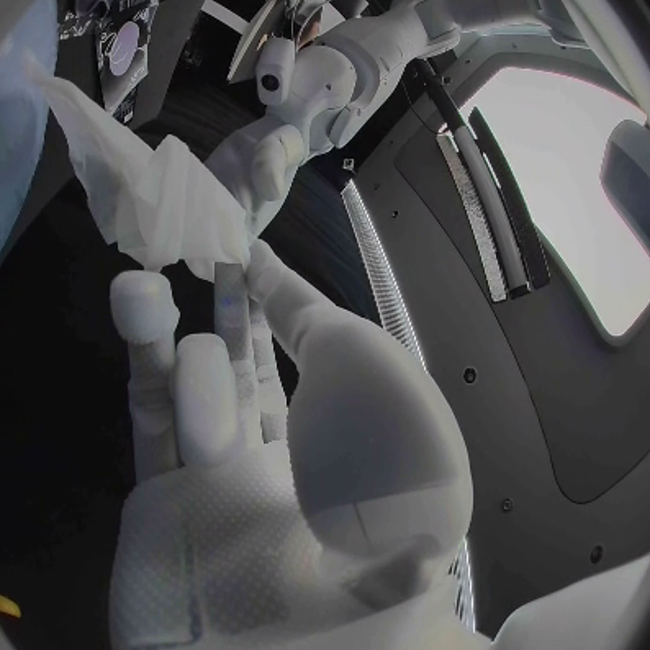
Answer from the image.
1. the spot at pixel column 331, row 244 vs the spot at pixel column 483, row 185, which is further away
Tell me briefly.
My answer is the spot at pixel column 331, row 244.
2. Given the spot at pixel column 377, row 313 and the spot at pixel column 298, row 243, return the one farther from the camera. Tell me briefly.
The spot at pixel column 377, row 313 lies farther out.
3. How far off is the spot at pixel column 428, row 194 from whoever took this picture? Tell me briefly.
About 1.81 m.
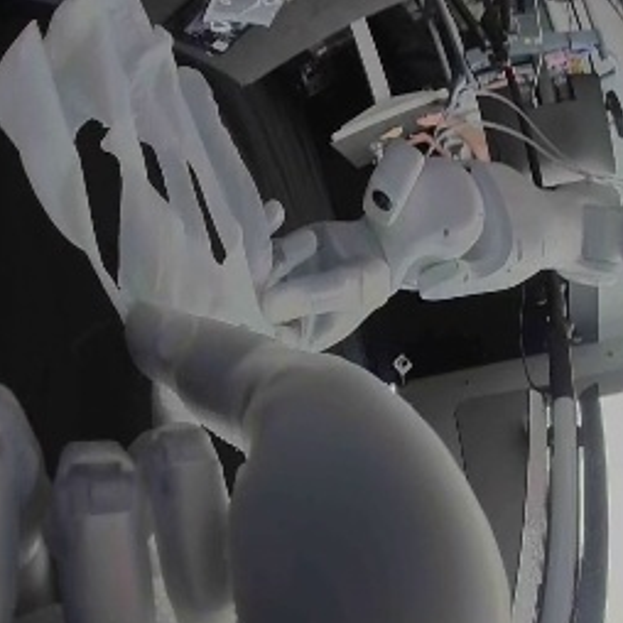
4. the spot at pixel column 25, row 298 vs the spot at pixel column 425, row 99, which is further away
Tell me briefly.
My answer is the spot at pixel column 425, row 99.
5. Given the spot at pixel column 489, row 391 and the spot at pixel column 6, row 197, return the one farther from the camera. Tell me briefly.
The spot at pixel column 489, row 391 lies farther out.
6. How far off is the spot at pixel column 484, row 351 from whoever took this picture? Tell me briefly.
About 2.95 m.
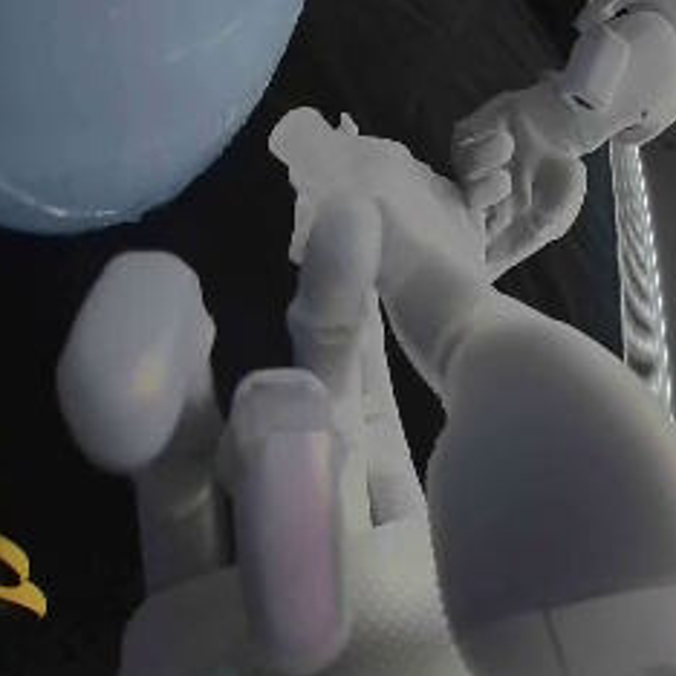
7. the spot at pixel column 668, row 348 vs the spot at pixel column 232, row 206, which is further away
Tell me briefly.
My answer is the spot at pixel column 668, row 348.
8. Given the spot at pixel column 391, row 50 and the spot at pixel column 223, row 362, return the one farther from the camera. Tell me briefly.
The spot at pixel column 391, row 50 lies farther out.
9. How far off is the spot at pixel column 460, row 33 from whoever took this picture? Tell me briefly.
About 1.33 m.
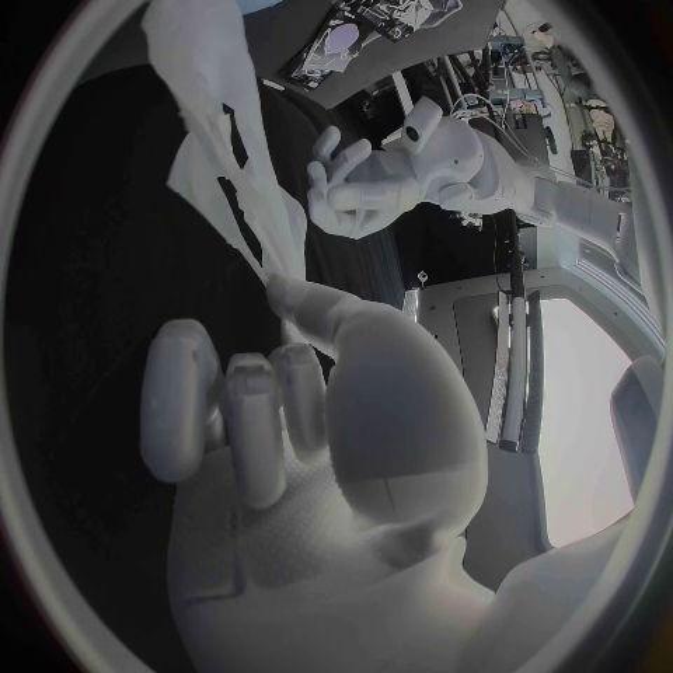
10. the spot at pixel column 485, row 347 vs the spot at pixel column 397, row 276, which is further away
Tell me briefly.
My answer is the spot at pixel column 397, row 276.
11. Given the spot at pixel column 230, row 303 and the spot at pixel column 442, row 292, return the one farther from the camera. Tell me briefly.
The spot at pixel column 442, row 292 lies farther out.
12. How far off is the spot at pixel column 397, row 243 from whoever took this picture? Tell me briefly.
About 2.69 m.
